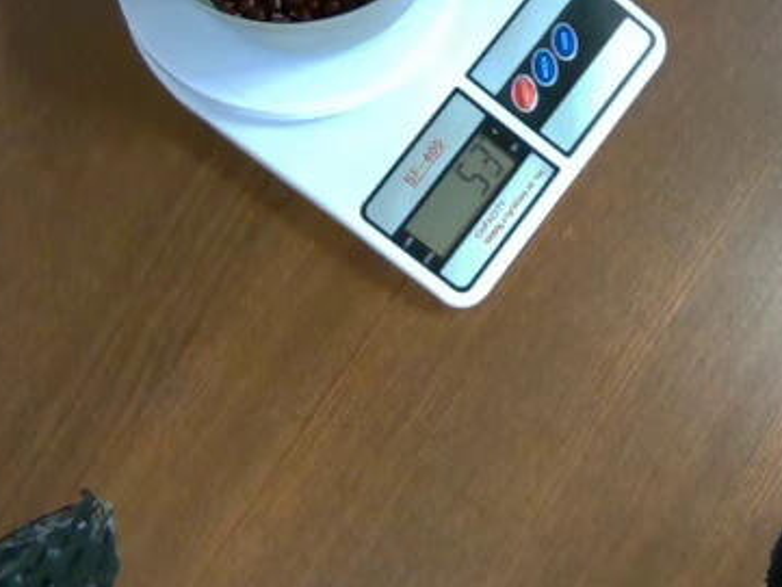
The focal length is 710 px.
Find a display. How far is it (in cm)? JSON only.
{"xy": [479, 172], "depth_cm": 29.4}
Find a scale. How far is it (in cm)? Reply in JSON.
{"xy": [432, 128], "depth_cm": 29.2}
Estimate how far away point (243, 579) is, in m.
0.29
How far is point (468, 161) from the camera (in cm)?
29.4
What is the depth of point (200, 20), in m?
0.26
